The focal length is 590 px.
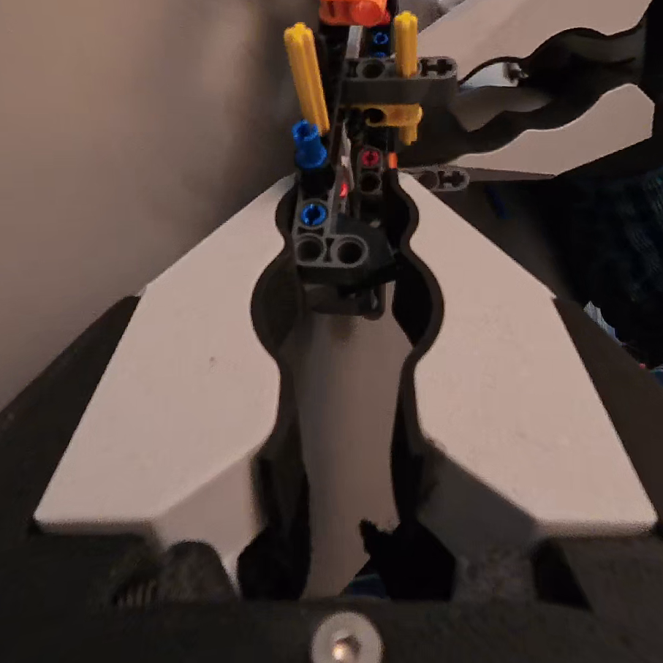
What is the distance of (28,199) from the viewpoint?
3.83 inches

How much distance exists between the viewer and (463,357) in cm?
8.4

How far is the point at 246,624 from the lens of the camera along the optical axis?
5.6 cm

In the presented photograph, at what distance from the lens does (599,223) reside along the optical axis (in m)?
0.387

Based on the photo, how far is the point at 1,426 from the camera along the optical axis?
3.04 inches

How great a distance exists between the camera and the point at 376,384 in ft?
0.627

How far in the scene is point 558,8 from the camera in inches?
6.27
